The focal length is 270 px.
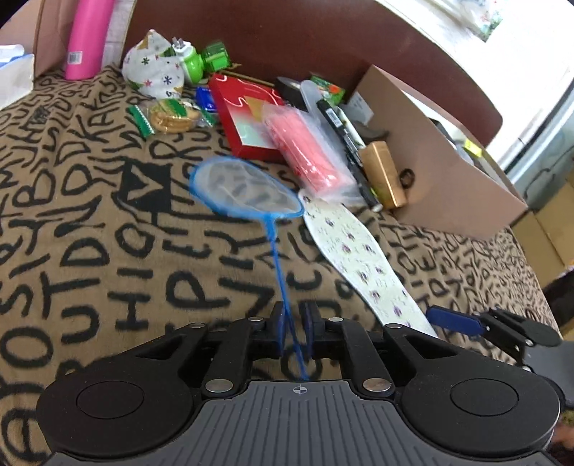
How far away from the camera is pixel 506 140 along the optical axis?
64.1 centimetres

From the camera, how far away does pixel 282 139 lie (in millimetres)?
242

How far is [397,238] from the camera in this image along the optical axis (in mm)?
289

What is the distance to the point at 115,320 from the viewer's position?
11.9 cm

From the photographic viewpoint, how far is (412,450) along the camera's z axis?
0.037 meters

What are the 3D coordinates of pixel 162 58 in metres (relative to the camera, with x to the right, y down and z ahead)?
(-0.158, -0.215, 0.227)

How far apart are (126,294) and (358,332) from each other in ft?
0.417

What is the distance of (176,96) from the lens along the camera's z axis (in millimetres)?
262

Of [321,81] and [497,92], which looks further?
[497,92]

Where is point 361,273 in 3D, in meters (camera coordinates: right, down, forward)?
(0.053, 0.025, 0.220)

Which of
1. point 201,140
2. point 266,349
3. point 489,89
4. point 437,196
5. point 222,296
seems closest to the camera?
point 266,349

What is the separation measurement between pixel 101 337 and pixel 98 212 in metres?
0.088

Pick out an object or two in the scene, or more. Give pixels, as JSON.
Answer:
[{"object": "net", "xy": [248, 189]}]

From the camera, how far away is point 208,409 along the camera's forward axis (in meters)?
0.050

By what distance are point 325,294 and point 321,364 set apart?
53mm

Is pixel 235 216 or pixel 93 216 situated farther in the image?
pixel 235 216

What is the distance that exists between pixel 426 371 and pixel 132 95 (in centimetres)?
35.5

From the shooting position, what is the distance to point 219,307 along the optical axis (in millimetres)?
154
